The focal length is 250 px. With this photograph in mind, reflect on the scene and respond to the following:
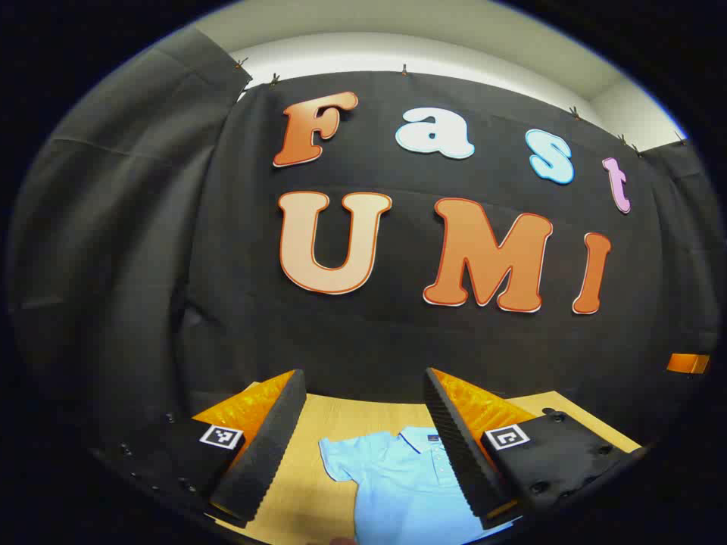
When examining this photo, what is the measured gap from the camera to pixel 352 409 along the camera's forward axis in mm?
605

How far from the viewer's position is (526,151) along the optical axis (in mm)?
510

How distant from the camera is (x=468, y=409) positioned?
3.51 inches

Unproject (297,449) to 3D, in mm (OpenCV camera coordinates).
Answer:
(-153, 453, 394)

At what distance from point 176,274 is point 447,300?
0.763m

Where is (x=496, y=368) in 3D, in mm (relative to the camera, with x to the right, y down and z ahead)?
(400, 324, 596)

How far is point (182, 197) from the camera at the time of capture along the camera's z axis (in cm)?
55.4

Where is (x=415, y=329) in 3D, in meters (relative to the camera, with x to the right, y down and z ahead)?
(0.140, 0.175, 0.626)

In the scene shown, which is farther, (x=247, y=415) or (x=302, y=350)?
(x=302, y=350)

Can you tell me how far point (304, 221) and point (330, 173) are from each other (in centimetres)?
17.6

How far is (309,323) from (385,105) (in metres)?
0.814

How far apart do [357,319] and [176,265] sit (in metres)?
0.560

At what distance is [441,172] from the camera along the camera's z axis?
0.577m

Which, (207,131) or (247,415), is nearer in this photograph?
(247,415)

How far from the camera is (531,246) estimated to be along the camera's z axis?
1.710 feet

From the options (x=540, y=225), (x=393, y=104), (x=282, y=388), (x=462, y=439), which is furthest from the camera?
(x=393, y=104)

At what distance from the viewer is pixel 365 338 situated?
648 mm

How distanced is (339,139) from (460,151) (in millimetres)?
362

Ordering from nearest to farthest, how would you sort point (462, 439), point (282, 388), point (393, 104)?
point (462, 439)
point (282, 388)
point (393, 104)

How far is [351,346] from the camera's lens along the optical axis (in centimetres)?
65.6

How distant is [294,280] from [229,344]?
32.9cm

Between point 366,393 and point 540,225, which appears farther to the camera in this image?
point 366,393

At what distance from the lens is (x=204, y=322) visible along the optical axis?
616 mm
